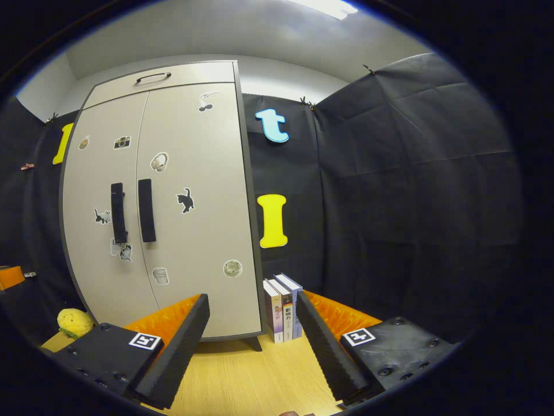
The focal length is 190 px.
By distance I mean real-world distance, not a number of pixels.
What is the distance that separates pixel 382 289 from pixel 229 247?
836mm

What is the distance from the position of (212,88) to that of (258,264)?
540 mm

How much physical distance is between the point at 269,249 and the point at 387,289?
0.668 meters

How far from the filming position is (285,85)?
1.134 m

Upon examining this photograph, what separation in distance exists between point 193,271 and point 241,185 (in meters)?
0.237

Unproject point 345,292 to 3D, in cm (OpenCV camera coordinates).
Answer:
(43.6, 55.6, 93.8)

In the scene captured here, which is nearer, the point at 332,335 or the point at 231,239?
the point at 332,335

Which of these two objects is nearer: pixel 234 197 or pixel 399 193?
pixel 234 197

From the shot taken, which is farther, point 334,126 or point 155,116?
point 334,126

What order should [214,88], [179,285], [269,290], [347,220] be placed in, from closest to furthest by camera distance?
[179,285] → [214,88] → [269,290] → [347,220]

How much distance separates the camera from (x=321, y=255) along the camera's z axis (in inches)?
42.56

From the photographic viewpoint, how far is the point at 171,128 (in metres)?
0.338

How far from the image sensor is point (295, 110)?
1106mm

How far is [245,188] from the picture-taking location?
0.399m

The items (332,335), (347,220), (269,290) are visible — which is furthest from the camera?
(347,220)

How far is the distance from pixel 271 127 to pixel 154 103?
0.746m

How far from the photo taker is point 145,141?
1.035ft

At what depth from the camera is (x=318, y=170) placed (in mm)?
1109

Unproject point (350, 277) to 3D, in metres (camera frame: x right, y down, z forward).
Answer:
(0.437, 0.442, 0.929)

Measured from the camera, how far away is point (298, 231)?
994 millimetres

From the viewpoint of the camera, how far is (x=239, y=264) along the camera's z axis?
381mm

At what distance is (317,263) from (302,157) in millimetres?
730

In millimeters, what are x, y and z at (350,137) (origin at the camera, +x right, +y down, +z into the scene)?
(424, -439, 902)
